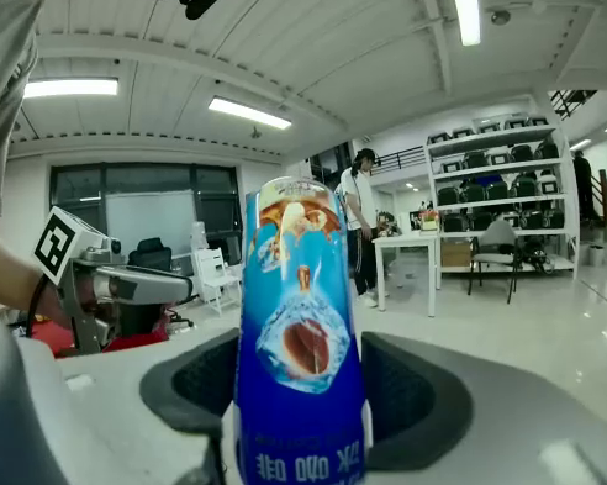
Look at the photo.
1. Depth to the point at (362, 168), please. [m] Leave out the unit.
1.95
2. Verify: the point at (447, 127) has smaller depth from the camera than the point at (358, 247). (Y/N)
N
3. Please determine how far apart the point at (358, 247) and the point at (237, 200) are. [m] Leave out the unit.
3.14
4. Estimate depth: the point at (230, 182). [m] Leave out the unit.
4.08
5. Give me the range from the camera to the point at (237, 200). [m] Leave out the unit.
4.09
6. Is the point at (252, 69) out past 1 meter from the camera? (Y/N)
Y
